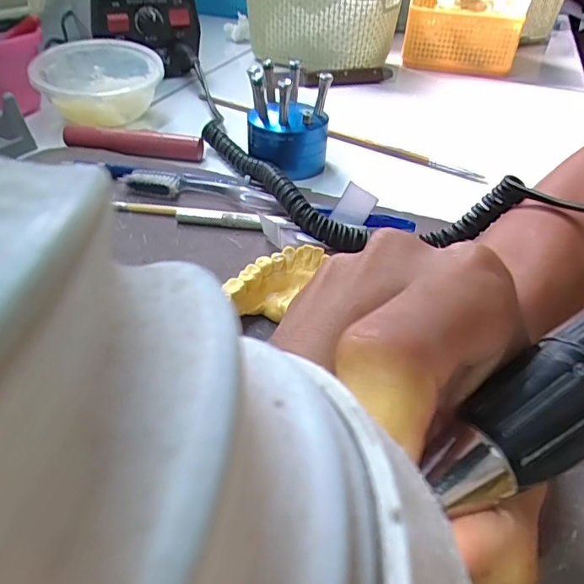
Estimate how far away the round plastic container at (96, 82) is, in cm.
44.4
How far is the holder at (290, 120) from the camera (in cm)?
37.2
